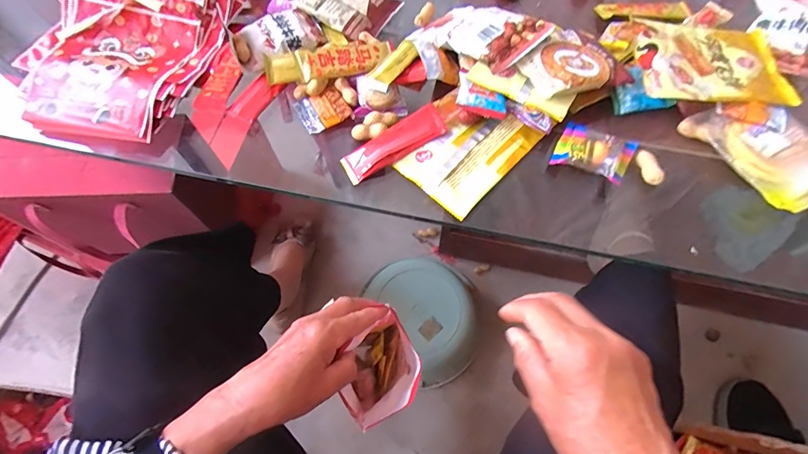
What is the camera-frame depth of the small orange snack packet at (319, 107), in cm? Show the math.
Edge pixels: (299, 120), (345, 100)
Physical span across the view ≈ 5.1 cm
Span in the image = sqrt((345 - 299)^2 + (120 - 100)^2) = 50 px
Focal length ≈ 410 px
Depth = focal length * physical span / span in the image = 410 * 5.1 / 50 = 41.8 cm
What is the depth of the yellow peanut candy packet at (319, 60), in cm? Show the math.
Edge pixels: (264, 70), (389, 52)
Physical span across the view ≈ 12.9 cm
Span in the image = sqrt((389 - 264)^2 + (70 - 52)^2) = 126 px
Depth = focal length * physical span / span in the image = 410 * 12.9 / 126 = 42.0 cm
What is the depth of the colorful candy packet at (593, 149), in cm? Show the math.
Edge pixels: (556, 141), (629, 164)
Physical span across the view ≈ 7.0 cm
Span in the image = sqrt((629 - 556)^2 + (164 - 141)^2) = 77 px
Depth = focal length * physical span / span in the image = 410 * 7.0 / 77 = 37.3 cm
